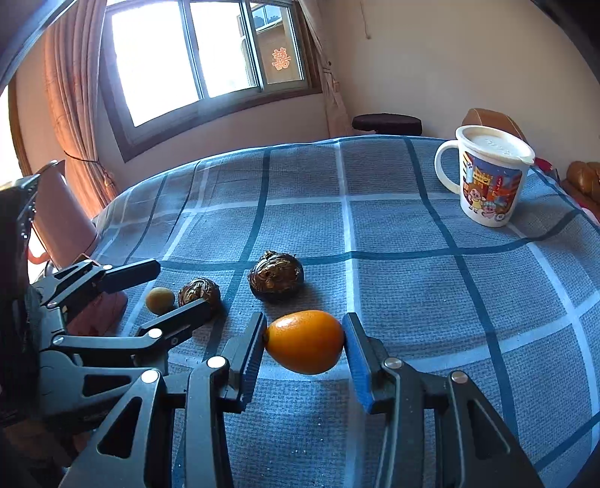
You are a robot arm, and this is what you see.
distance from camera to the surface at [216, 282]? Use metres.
0.21 metres
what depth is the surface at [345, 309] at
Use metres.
0.16 metres
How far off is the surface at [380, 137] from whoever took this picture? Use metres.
0.28 metres
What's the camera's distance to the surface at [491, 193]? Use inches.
7 inches
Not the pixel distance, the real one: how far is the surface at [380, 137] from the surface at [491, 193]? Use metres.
0.18 metres
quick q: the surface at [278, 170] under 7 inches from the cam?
no
